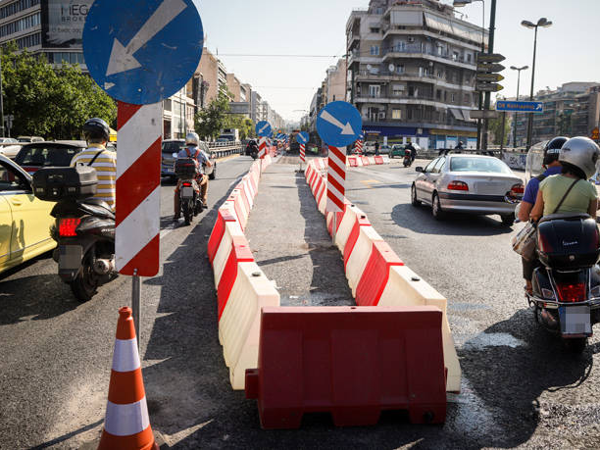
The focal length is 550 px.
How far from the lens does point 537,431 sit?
3195 millimetres

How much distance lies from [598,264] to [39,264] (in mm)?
6407

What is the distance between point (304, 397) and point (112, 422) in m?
1.04

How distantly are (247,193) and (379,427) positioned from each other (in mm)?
9996

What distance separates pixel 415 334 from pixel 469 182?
8.83 m

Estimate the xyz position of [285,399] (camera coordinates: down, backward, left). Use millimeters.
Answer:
(987, -3112, 81)

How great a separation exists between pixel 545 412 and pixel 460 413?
21.3 inches

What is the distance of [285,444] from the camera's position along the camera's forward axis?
2.97 metres

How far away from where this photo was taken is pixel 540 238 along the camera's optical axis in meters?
4.41

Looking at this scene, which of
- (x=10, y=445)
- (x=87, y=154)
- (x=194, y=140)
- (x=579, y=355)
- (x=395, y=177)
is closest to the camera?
(x=10, y=445)

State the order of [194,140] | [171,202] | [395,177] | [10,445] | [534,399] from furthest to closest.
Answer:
[395,177], [171,202], [194,140], [534,399], [10,445]

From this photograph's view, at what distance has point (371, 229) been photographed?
6609 mm

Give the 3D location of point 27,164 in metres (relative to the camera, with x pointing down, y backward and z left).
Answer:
(-1.22, -10.94, 5.46)

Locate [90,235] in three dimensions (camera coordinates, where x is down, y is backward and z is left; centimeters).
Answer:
(11, -545, 209)

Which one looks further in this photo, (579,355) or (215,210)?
(215,210)

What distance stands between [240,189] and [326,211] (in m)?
2.77

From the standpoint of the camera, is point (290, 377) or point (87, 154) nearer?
point (290, 377)

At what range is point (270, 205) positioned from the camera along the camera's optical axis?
14.3 m

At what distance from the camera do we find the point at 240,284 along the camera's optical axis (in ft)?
14.3

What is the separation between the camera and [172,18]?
125 inches

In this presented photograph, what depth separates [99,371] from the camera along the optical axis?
3.90 m

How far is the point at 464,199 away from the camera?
1156 centimetres

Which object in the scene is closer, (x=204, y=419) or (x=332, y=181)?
(x=204, y=419)
